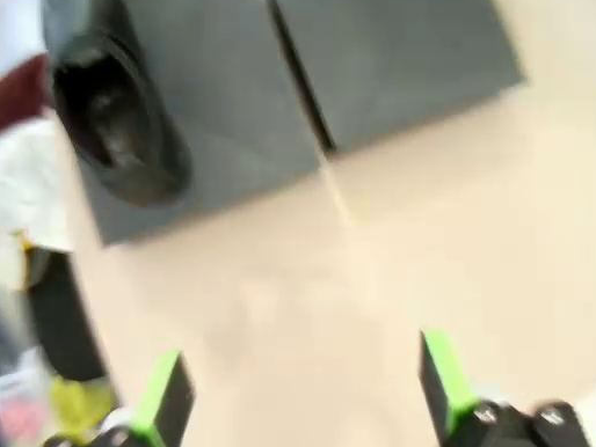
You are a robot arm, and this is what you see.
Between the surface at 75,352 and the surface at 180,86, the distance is 831 mm.
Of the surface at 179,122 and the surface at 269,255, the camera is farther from the surface at 269,255.
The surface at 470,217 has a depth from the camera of 403 mm.
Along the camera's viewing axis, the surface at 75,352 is 901 mm out.
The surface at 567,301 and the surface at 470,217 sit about 146 mm from each other.
